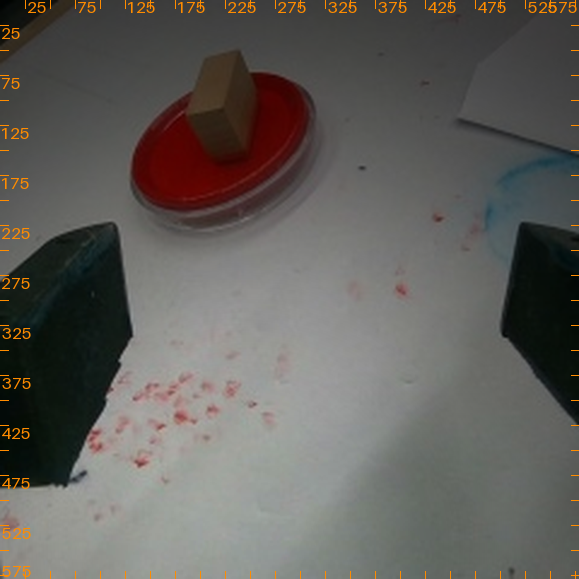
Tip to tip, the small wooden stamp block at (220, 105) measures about 3.9 centimeters.
